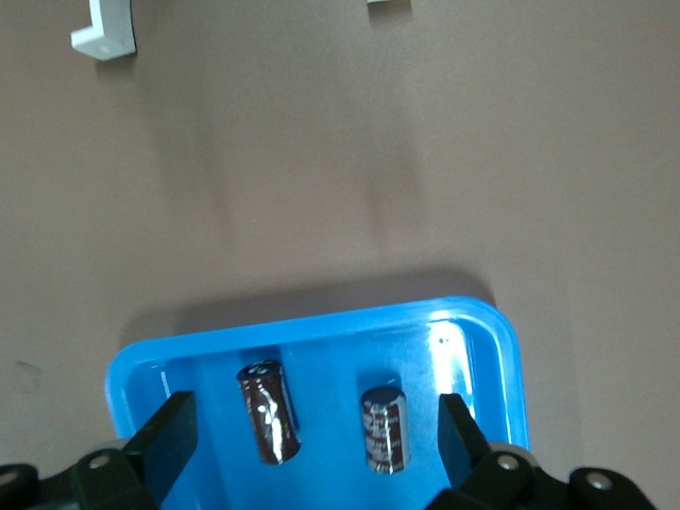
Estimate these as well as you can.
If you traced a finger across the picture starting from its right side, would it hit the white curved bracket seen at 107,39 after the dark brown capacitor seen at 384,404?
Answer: Yes.
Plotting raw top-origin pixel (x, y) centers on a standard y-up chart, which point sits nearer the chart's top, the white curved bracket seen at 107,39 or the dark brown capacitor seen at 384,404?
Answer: The dark brown capacitor.
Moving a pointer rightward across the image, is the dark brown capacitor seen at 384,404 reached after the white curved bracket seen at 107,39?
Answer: Yes.
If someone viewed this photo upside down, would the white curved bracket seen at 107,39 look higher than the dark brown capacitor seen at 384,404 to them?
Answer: No.
